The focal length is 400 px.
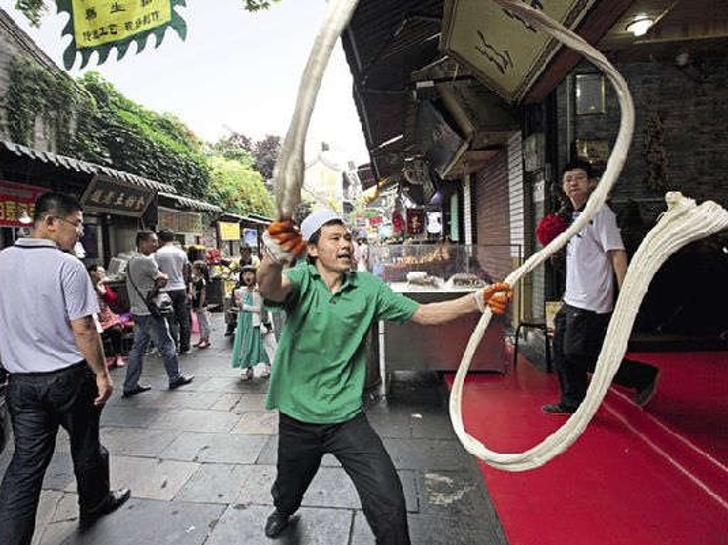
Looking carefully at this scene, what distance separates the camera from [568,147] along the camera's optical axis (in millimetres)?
5571

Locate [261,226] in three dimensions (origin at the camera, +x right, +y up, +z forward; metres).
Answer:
(-5.96, 2.70, 22.94)

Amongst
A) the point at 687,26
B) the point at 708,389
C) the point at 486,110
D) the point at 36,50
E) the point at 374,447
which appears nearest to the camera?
the point at 374,447

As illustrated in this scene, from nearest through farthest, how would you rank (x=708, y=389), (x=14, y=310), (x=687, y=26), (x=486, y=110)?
(x=14, y=310) → (x=708, y=389) → (x=687, y=26) → (x=486, y=110)

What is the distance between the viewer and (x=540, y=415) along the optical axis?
12.2ft

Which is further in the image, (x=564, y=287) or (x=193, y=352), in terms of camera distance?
(x=193, y=352)

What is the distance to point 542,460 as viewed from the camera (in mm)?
1512

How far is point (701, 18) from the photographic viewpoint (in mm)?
4781

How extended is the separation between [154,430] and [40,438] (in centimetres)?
185

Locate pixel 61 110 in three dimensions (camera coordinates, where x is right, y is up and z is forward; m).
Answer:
(-7.47, 4.00, 9.58)

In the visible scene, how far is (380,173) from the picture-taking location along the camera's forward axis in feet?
46.9

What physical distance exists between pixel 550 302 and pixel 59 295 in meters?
5.34

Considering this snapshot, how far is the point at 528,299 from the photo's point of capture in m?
6.47

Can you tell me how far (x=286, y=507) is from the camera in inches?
90.3

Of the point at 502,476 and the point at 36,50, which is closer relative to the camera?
the point at 502,476

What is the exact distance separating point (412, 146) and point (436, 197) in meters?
3.10

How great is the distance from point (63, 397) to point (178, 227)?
11.6 metres

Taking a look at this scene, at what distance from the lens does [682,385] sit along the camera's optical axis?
3.96 metres

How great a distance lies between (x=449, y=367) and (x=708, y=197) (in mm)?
4462

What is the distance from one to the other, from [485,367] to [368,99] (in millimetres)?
5127

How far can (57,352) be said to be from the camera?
234 centimetres

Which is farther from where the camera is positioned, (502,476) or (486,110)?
(486,110)

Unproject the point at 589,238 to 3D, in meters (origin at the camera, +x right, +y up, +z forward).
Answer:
(1.79, 0.27, 3.20)
